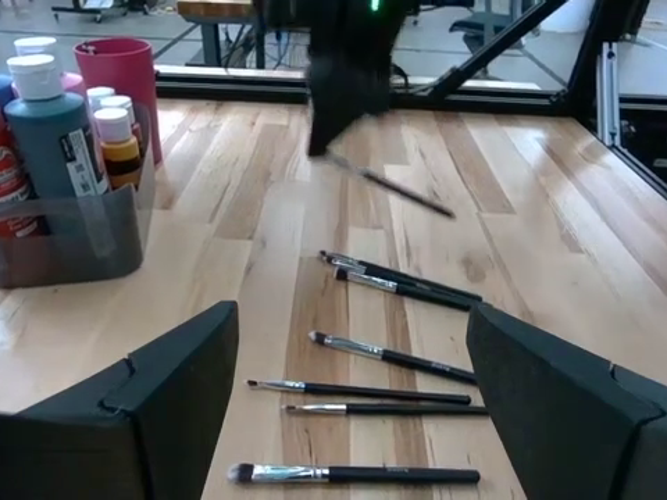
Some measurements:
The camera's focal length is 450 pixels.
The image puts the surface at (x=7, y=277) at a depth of 339 mm.
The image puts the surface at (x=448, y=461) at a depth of 256 mm.
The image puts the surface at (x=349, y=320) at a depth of 343 mm.
